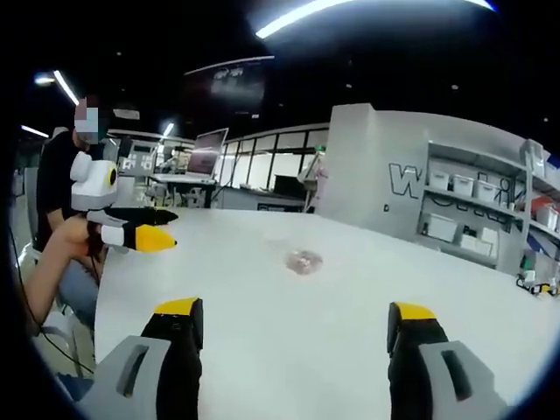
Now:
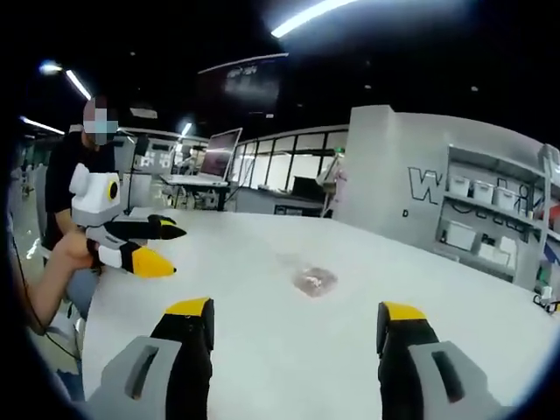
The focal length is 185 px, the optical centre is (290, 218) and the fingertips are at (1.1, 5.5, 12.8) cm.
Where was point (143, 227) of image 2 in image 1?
[140, 212]
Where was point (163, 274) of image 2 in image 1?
[165, 246]
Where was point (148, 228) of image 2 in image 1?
[145, 213]
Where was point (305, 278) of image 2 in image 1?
[295, 259]
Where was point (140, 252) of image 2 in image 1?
[143, 228]
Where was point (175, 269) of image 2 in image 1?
[176, 242]
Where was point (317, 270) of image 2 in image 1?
[305, 253]
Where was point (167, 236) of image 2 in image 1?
[162, 222]
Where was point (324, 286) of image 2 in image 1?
[312, 266]
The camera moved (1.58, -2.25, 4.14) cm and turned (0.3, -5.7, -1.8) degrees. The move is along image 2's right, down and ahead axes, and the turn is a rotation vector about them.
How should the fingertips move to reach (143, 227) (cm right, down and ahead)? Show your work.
In image 1: (140, 212)
Lens distortion: too large to triangulate
Depth by eye ≈ 22.0 cm
Right of the camera ≈ -22.9 cm
Down from the camera ≈ 1.5 cm
From the fingertips = (right, down, depth) - fingertips = (-22.9, 1.5, 22.0) - (1.1, 5.5, 12.8) = (-24.0, -4.0, 9.2) cm
Between the fingers? no
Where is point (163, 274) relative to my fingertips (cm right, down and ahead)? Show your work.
In image 1: (165, 246)
Lens distortion: too large to triangulate
Depth by eye ≈ 15.3 cm
Right of the camera ≈ -13.3 cm
Down from the camera ≈ 5.9 cm
From the fingertips = (right, down, depth) - fingertips = (-13.3, 5.9, 15.3) - (1.1, 5.5, 12.8) = (-14.4, 0.4, 2.5) cm
Between the fingers? no
